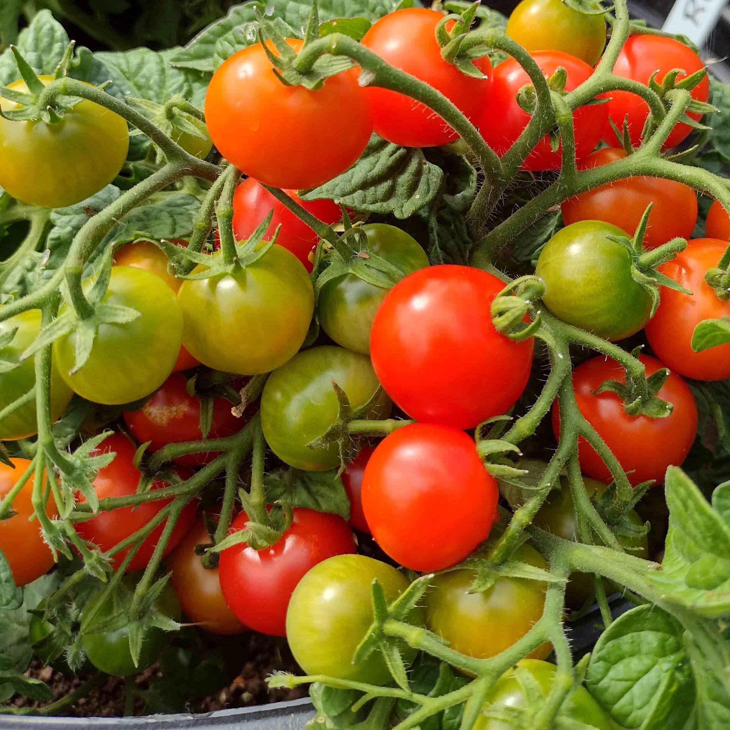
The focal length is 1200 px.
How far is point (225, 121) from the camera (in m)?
0.212
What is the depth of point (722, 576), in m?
0.189
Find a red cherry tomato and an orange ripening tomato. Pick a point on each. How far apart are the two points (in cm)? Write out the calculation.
Red cherry tomato: pixel (447, 347), depth ≈ 21.8 cm
Orange ripening tomato: pixel (286, 121), depth ≈ 20.6 cm
Difference in the image plane ≈ 4.8 cm
Depth difference = 21.8 - 20.6 = 1.2 cm
Straight-line distance = √(difference in the image plane² + depth difference²) = √(4.8² + 1.2²) = 4.9 cm
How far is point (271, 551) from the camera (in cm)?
24.3
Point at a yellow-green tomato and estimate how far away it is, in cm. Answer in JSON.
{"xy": [249, 313], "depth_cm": 22.5}
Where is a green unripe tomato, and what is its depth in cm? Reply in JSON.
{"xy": [343, 616], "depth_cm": 22.0}
